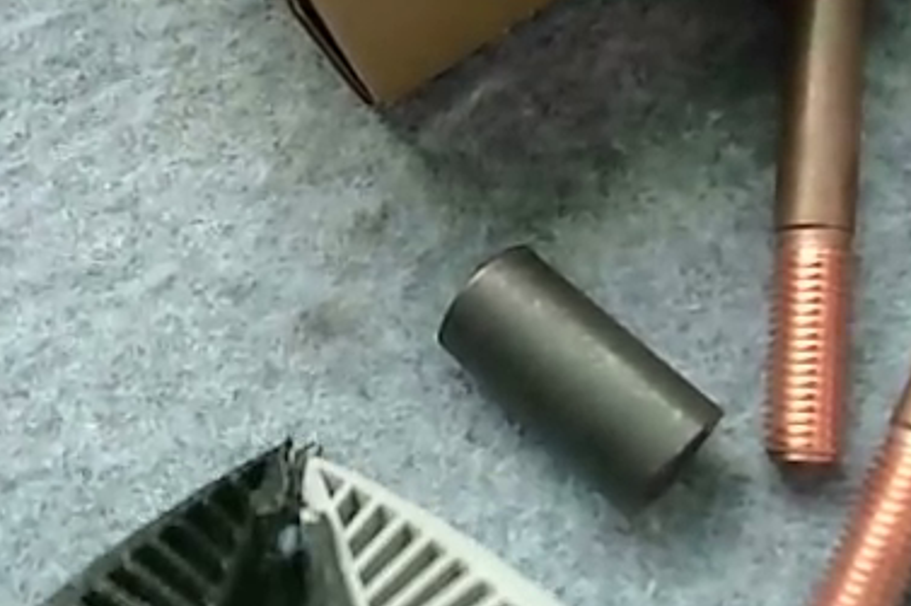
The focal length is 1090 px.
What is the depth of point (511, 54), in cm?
16.3
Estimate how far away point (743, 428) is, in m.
0.142
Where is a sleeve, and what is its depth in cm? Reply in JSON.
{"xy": [585, 370], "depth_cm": 13.5}
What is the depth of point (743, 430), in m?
0.142
